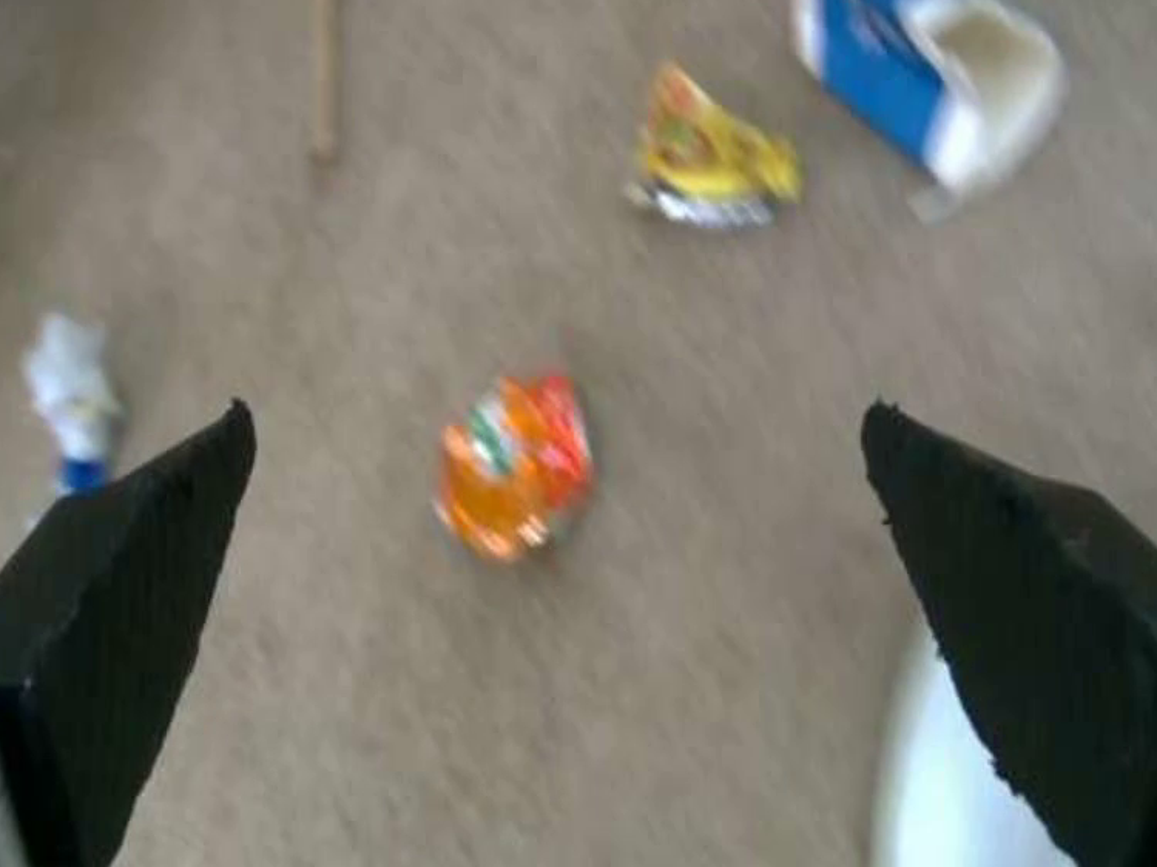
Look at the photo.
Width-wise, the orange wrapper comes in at 3.5 inches.
